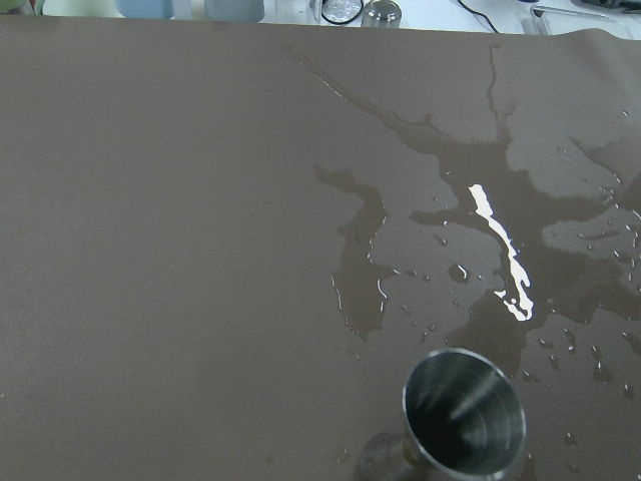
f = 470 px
1. Which has the lower depth value, the spot at (x=70, y=401) or the spot at (x=483, y=302)?
the spot at (x=70, y=401)
2. Which has the lower depth value, the spot at (x=584, y=194) or the spot at (x=435, y=283)?
the spot at (x=435, y=283)
3. The spot at (x=317, y=330) — depth?
314 millimeters
4. how far is it the spot at (x=584, y=194) to the spot at (x=317, y=330)
276 millimeters
5. depth from camera for the spot at (x=607, y=439)
290 millimeters
6. What's the as-the-crow-flies distance from the spot at (x=483, y=302) to the spot at (x=435, y=283)?
37 millimeters
7. For the log: distance between the spot at (x=280, y=354) and the spot at (x=607, y=439)?
212 millimeters
8. Estimate the distance from the camera to the spot at (x=280, y=354).
302 millimeters
